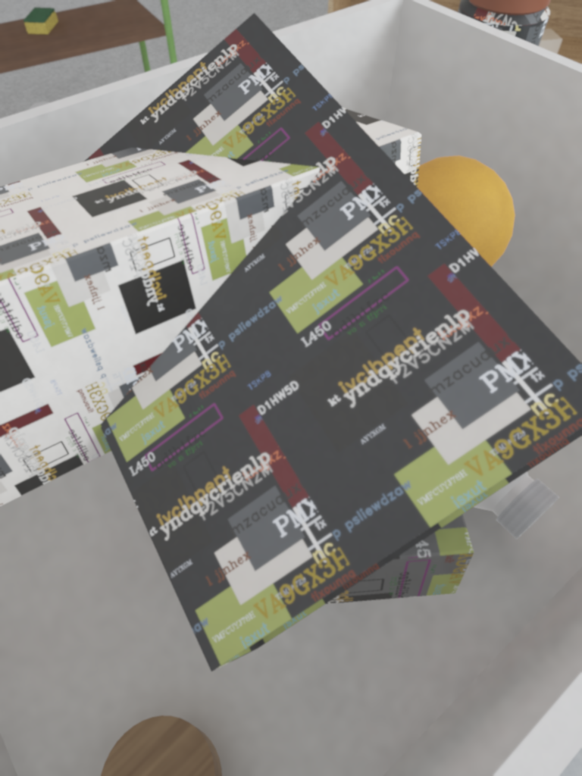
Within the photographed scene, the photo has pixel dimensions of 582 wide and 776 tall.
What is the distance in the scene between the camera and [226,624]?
15.2 cm

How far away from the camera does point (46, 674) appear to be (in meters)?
0.262

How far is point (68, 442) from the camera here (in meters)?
0.180

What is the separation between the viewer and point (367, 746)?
246 mm

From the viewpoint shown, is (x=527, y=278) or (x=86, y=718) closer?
(x=86, y=718)

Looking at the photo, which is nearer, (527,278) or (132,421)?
(132,421)

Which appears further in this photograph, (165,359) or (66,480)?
(66,480)

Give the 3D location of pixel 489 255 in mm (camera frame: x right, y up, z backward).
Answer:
(87, 58, -239)

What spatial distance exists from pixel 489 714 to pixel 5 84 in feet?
7.864

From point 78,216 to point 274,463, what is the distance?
9.6 cm

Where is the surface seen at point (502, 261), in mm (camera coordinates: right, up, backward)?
(145, 86, -373)

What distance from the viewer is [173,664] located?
26.5cm

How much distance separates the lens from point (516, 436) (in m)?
0.138

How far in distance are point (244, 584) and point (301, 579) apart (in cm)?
1.7

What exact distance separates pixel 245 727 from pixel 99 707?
0.069 meters

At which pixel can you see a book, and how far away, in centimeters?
[323,367], 16.1 centimeters

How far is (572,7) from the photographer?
1.586 meters

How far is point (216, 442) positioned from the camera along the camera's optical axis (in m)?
0.167
